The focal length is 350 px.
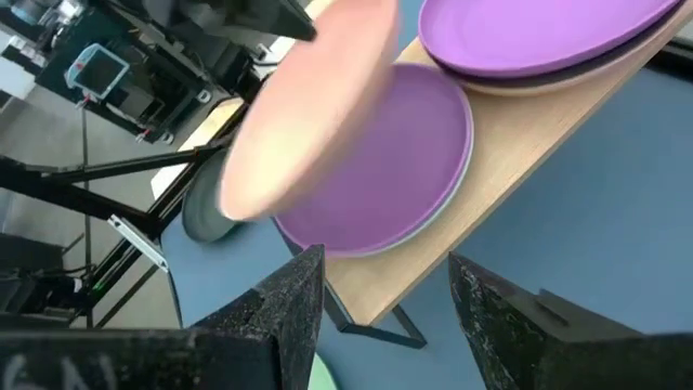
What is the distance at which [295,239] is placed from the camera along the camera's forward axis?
0.31 meters

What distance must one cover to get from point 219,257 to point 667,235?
60.9 cm

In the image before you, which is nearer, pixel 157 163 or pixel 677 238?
pixel 677 238

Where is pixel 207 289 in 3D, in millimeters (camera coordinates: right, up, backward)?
(-243, -160, -606)

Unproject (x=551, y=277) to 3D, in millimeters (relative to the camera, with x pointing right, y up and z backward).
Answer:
(209, -82, -357)

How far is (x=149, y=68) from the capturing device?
2.49 metres

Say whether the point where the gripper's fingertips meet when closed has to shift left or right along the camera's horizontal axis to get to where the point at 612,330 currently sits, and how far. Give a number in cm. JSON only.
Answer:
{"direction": "right", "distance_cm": 3.3}

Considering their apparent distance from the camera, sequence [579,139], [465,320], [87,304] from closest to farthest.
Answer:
[465,320] → [579,139] → [87,304]

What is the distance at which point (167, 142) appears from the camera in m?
2.62

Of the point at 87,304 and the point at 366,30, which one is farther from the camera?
the point at 87,304

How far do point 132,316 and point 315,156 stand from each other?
7.918ft

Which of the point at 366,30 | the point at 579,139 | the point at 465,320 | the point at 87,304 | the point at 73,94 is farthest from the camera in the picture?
the point at 73,94

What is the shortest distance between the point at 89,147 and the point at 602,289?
164.23 inches

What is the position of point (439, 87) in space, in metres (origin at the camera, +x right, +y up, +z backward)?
(0.080, 0.096, -0.305)

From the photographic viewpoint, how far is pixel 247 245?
0.60m

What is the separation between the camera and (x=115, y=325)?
2.15 m

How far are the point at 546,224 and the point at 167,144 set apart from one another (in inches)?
107.14

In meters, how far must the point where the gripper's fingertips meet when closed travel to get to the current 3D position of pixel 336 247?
0.18

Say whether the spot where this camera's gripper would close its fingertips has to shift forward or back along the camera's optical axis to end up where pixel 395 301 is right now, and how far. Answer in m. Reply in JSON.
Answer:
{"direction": "forward", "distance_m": 0.173}

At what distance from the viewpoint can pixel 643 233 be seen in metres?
0.33

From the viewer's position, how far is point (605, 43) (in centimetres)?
21.8

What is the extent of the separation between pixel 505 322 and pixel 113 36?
276.0 cm

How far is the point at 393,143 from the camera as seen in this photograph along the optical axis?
0.33 metres

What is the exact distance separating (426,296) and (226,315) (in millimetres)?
383

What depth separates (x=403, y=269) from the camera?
28.3 centimetres

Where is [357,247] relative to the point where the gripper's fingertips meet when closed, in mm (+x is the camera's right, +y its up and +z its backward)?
(-3, -21, -166)
